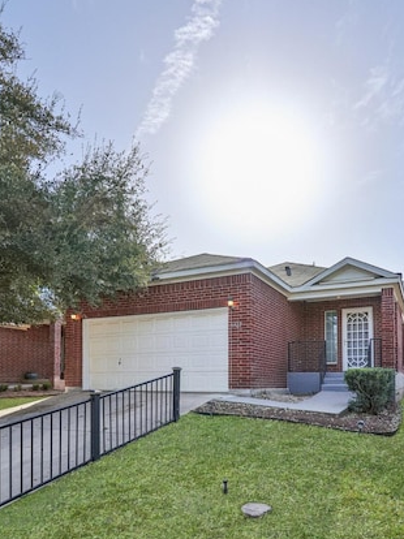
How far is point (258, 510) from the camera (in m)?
4.40
